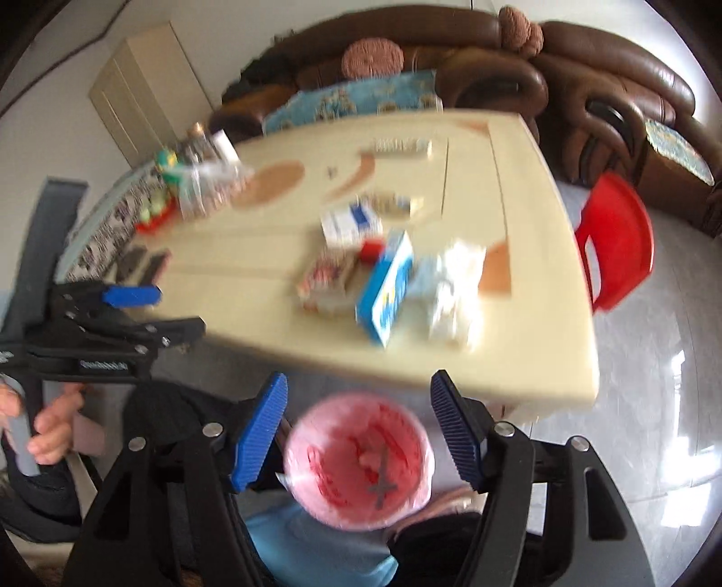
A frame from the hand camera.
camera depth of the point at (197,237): 58 centimeters
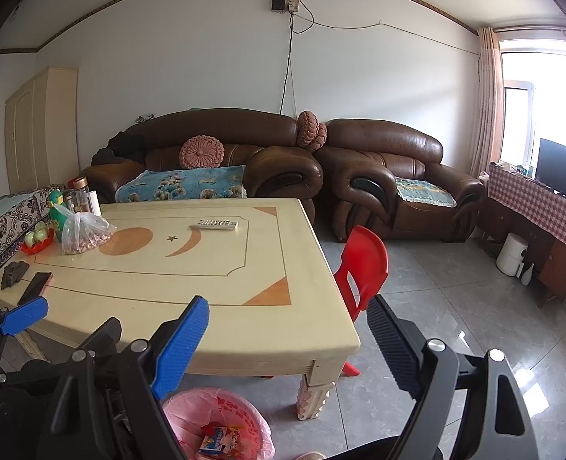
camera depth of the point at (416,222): 155 centimeters
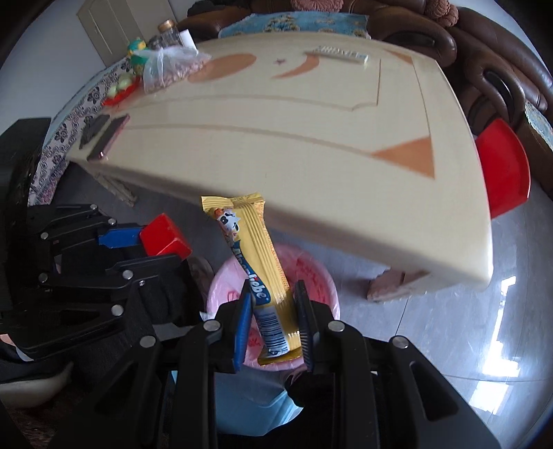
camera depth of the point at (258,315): 10 centimeters
